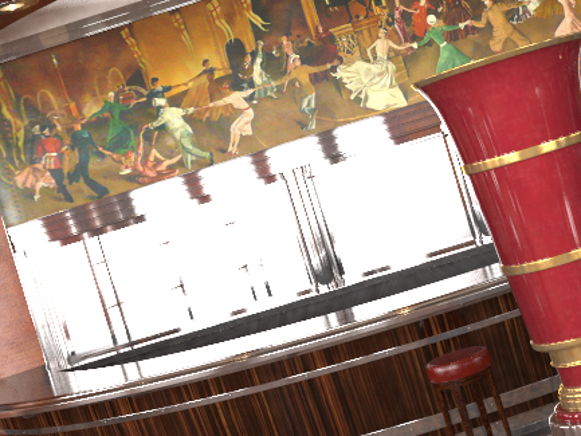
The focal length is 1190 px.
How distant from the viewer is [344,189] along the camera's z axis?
1000 cm

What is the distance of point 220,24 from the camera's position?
32.3 feet

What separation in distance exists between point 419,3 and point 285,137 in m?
1.56

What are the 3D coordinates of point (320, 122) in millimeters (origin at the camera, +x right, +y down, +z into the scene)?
(244, -783, 9786)

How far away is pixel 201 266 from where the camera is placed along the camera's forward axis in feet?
33.6

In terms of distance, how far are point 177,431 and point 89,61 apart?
384 centimetres

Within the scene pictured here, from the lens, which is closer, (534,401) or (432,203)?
(534,401)

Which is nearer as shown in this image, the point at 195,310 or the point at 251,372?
the point at 251,372

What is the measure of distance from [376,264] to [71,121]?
2.80m

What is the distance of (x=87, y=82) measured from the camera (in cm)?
1007

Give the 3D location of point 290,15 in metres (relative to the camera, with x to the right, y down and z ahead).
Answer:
(0.00, -1.66, 9.76)

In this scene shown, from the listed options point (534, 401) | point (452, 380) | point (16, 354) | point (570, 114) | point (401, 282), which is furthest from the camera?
point (16, 354)

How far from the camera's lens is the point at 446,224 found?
389 inches

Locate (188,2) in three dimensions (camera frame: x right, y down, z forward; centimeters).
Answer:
(-83, -177, 981)

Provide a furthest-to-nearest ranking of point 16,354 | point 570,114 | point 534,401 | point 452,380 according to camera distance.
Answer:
point 16,354 > point 534,401 > point 452,380 > point 570,114

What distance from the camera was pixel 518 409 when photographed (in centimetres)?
688

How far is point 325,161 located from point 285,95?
2.15ft

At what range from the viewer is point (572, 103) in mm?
2386

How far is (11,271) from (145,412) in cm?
318

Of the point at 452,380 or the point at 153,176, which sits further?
the point at 153,176

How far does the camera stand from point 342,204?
10013mm

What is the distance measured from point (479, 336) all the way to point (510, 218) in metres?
4.51

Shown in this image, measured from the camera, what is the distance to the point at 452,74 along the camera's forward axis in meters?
2.35
